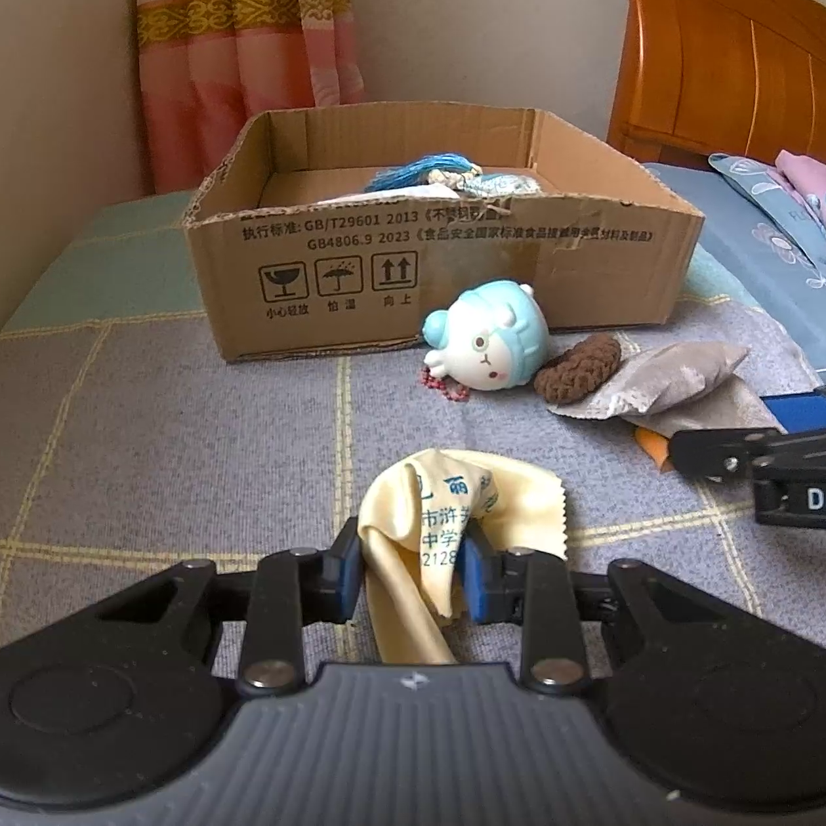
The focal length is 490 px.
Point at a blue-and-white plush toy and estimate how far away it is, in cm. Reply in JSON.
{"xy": [490, 341], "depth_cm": 19.1}
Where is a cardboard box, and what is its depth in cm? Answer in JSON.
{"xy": [293, 273], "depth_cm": 19.8}
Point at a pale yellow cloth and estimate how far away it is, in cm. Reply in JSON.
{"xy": [417, 507], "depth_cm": 13.4}
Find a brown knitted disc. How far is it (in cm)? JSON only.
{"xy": [584, 368], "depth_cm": 18.7}
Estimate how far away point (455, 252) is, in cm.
20.4
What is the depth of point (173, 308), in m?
0.261
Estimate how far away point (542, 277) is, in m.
0.220
